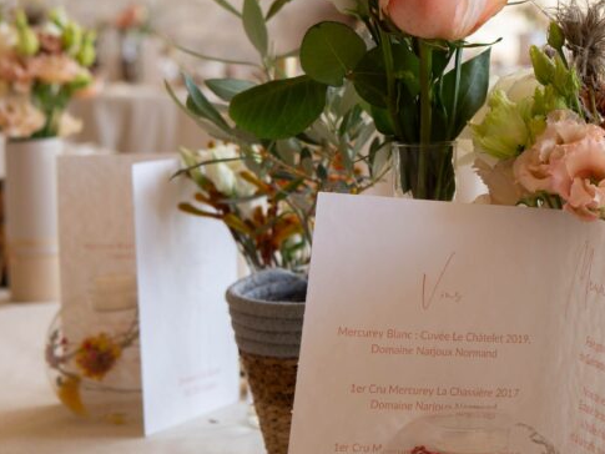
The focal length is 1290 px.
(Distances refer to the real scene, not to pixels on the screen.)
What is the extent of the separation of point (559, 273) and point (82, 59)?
1164mm

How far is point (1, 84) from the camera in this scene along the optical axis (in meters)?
1.80

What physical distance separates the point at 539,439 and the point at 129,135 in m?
4.77

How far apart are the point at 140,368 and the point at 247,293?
0.22 m

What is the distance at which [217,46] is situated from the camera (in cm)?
837

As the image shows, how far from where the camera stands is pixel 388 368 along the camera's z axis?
811mm

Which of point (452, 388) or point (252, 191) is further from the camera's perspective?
point (252, 191)

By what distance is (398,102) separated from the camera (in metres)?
0.86

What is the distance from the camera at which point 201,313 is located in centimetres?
123

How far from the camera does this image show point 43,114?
5.83ft

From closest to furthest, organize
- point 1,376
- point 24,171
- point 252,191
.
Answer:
1. point 252,191
2. point 1,376
3. point 24,171

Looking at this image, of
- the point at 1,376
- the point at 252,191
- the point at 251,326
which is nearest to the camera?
the point at 251,326

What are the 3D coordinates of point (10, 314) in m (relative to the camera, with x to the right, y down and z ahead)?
(-0.39, 0.12, 1.75)

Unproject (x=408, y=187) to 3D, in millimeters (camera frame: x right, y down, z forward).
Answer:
(71, -26, 857)

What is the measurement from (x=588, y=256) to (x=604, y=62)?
12 centimetres

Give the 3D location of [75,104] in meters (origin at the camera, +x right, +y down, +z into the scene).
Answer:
(-0.97, -0.52, 5.55)

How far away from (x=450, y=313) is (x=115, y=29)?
23.3ft

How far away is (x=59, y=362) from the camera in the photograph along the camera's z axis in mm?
1277

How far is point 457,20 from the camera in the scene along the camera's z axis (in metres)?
0.76

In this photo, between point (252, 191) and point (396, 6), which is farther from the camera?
point (252, 191)

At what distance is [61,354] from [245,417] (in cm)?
20

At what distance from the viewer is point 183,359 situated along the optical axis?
122 centimetres

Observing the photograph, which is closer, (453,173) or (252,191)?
(453,173)
